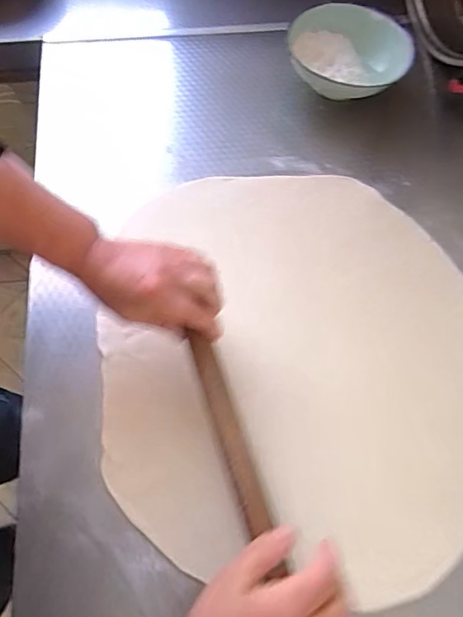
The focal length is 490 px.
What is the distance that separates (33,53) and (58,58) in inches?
1.43

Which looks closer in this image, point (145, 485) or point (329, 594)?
point (329, 594)

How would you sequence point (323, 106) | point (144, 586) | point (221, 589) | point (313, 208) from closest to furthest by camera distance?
1. point (221, 589)
2. point (144, 586)
3. point (313, 208)
4. point (323, 106)

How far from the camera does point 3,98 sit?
2.388 feet

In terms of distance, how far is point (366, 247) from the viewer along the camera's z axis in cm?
54.2

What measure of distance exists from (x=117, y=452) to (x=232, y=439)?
10.3 cm

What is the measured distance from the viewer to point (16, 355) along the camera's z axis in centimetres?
117.7

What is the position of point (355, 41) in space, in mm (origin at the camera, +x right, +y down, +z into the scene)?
(164, -354, 613)

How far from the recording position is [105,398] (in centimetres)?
45.9

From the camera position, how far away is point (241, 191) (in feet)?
1.818

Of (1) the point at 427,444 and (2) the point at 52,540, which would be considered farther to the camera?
(1) the point at 427,444

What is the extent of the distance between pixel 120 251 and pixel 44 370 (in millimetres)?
146

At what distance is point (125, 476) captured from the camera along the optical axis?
0.433 m

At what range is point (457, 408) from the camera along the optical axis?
19.93 inches

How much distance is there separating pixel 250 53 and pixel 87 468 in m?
0.556

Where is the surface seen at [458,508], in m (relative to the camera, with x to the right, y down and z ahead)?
(0.193, 0.167, 0.465)

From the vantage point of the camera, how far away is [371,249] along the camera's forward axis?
0.541 m

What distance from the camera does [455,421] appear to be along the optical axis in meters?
0.503

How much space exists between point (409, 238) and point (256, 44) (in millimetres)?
350

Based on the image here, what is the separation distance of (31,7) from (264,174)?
1.421 ft

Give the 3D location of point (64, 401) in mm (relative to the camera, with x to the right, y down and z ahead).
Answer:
(-156, 83, 456)

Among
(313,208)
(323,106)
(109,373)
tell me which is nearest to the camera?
(109,373)

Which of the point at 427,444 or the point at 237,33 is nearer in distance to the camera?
the point at 427,444
